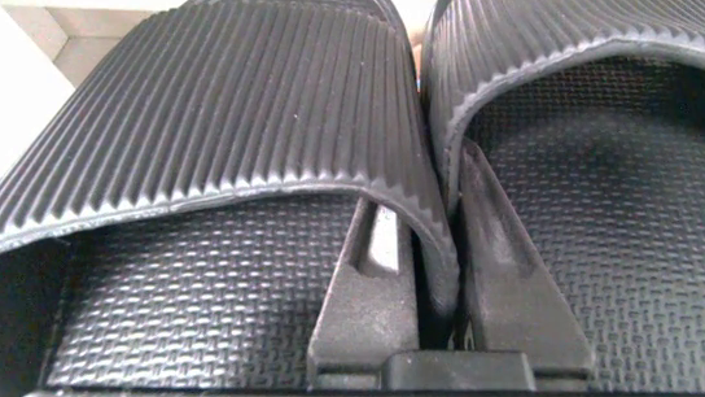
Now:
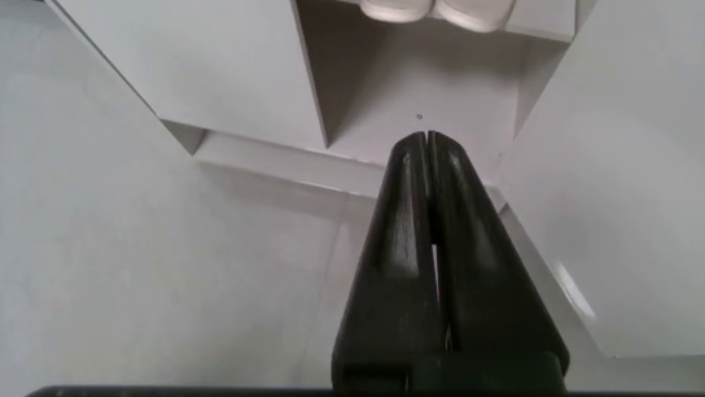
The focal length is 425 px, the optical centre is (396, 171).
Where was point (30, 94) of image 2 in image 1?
out of view
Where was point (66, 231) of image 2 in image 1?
out of view
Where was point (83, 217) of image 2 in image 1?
out of view
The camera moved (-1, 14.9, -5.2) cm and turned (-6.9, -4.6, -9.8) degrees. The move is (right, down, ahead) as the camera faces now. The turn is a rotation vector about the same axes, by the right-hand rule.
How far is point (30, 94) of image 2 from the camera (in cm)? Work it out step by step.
Same point in image 1: out of view, so can't triangulate
Depth by eye ~ 83.3 cm
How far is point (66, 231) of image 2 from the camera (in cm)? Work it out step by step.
Same point in image 1: out of view, so can't triangulate
Depth by eye ~ 70.8 cm
